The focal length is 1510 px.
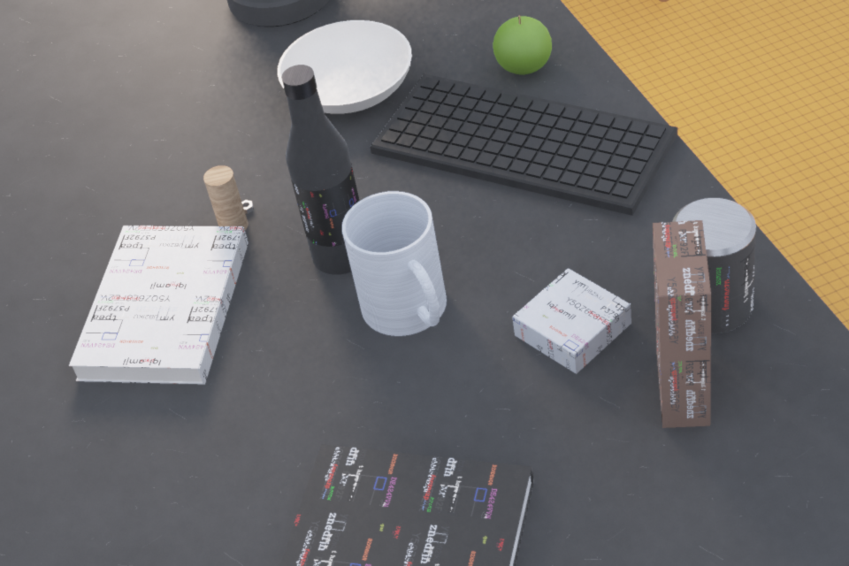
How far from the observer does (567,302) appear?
4.618 feet

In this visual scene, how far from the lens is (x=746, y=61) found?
2.946m

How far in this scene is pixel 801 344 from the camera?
1371mm

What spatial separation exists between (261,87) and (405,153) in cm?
23.3

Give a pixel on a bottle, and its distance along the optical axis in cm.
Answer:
[318,172], 141.4 cm

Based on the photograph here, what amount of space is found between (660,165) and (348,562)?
0.561 metres

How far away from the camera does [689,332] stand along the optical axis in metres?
1.234

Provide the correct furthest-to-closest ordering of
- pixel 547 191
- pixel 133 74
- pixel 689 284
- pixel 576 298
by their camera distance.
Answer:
pixel 133 74 → pixel 547 191 → pixel 576 298 → pixel 689 284

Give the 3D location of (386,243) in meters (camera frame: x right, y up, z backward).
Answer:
(-0.037, 0.038, -1.466)

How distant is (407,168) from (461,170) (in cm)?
6.3

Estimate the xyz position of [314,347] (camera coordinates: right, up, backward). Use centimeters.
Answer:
(-10.6, -6.2, -144.9)

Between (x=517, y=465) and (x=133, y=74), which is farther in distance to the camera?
(x=133, y=74)

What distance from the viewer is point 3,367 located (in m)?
1.485

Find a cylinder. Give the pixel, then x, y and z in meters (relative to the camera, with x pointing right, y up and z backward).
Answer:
[225,197], at (-0.203, 0.087, -1.534)

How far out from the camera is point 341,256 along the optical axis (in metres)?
1.495

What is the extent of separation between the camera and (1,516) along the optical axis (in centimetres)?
135.6

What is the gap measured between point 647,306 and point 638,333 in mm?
36

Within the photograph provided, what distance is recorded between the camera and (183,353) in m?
1.434

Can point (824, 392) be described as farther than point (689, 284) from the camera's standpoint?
Yes
